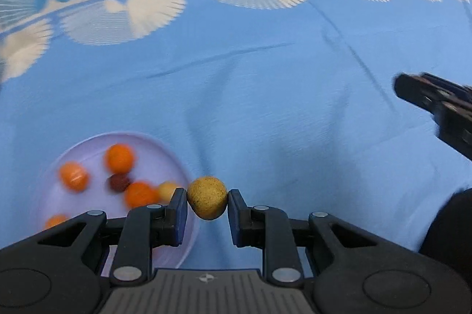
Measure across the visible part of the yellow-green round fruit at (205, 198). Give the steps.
Real size ≈ 2.0 cm
Edges: (192, 208), (225, 186)
Apparent size = √((225 - 192)² + (208 - 186)²) = 40 px
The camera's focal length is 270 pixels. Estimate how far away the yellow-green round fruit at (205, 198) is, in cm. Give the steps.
Depth = focal length · real size / apparent size = 270 · 2.0 / 40 = 13.5 cm
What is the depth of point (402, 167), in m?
0.293
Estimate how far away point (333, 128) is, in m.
0.332
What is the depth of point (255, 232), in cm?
9.6
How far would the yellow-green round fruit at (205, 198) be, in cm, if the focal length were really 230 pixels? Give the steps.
Depth = focal length · real size / apparent size = 230 · 2.0 / 40 = 11.5 cm
